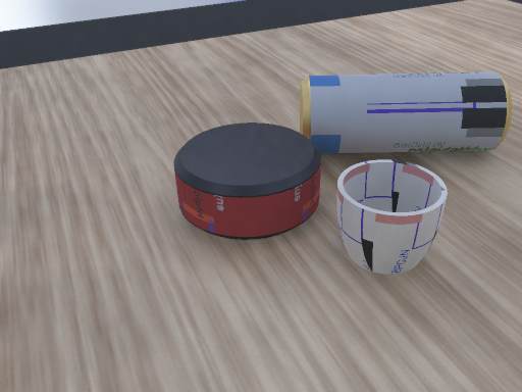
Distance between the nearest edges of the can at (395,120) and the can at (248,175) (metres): 0.014
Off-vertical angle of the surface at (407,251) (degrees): 10
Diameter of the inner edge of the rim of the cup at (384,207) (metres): 0.047
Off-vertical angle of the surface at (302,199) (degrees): 0
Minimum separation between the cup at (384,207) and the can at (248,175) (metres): 0.019
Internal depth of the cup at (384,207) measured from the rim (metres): 0.032
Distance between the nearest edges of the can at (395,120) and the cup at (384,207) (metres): 0.064
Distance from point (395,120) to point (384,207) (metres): 0.075
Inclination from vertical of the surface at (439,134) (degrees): 8
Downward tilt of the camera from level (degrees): 32
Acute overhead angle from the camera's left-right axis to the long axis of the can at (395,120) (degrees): 1
